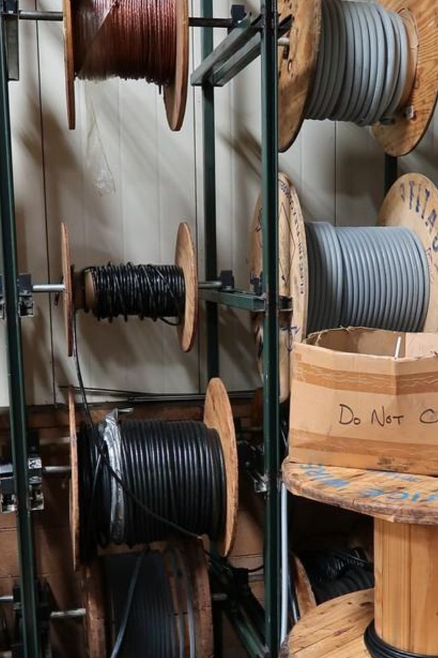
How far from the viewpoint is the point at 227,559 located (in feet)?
9.46

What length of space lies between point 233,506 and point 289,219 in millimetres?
786

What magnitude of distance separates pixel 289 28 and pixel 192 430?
1127mm

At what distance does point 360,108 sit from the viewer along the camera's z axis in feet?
8.32

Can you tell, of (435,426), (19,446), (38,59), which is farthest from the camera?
(38,59)

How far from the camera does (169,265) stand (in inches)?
112

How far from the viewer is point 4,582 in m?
2.84

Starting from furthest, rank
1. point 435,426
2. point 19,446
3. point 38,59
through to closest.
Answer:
point 38,59 → point 19,446 → point 435,426

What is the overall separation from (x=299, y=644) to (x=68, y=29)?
1.54 meters

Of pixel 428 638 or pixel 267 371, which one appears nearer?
pixel 428 638

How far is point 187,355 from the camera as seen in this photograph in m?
3.01

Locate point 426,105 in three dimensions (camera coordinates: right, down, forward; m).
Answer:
(0.58, -0.62, 2.46)

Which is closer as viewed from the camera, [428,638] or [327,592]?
[428,638]

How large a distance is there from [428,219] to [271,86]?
25.1 inches

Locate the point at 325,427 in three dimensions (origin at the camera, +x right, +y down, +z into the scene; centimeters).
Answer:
(20, 18, 157)

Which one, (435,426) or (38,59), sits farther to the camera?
(38,59)

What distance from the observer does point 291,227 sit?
91.7 inches

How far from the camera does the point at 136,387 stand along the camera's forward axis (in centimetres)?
298

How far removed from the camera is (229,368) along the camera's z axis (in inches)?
120

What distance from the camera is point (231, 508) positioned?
2284mm

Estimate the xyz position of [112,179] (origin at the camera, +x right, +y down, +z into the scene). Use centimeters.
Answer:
(-35, -49, 295)

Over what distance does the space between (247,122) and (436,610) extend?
6.28ft

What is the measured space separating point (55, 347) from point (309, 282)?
3.24 ft
